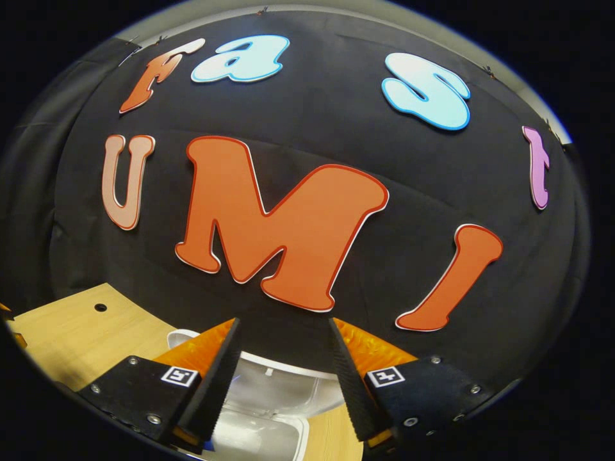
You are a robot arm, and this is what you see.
Report the depth value at the spot at pixel (259, 197).
~11.7 inches.

Report the depth value at the spot at pixel (277, 261).
~12.5 inches.

Report the depth value at the spot at pixel (335, 96).
~9.8 inches.

